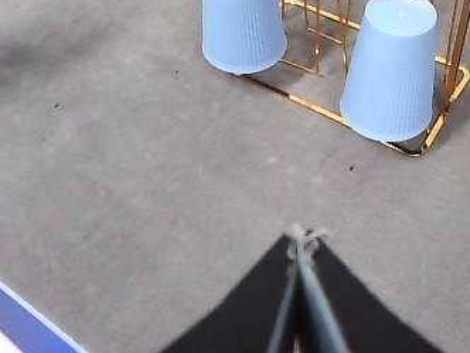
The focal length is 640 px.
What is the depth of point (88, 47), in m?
0.677
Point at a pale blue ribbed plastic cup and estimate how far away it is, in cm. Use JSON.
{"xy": [245, 41], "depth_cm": 55.8}
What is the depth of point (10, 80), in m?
0.649
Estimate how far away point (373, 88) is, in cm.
51.3
